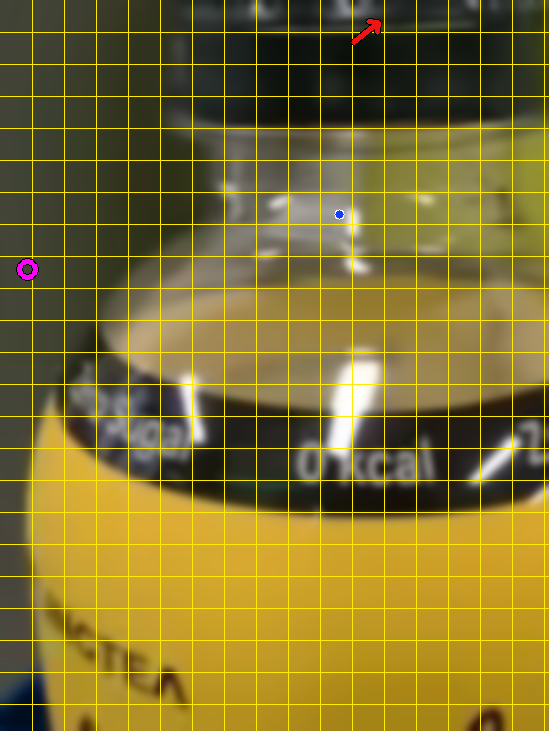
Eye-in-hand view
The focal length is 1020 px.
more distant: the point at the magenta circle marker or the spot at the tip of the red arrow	The point at the magenta circle marker
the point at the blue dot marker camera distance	0.090 m
